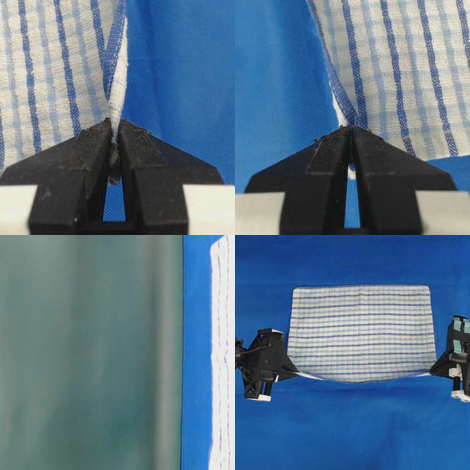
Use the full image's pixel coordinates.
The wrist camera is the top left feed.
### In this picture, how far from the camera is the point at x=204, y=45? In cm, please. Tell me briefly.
The point at x=204, y=45 lies at roughly 22.2 cm from the camera.

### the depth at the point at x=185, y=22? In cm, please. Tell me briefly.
From the lens, the point at x=185, y=22 is about 22.4 cm away.

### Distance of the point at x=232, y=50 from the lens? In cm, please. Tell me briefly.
The camera is separated from the point at x=232, y=50 by 22.2 cm.

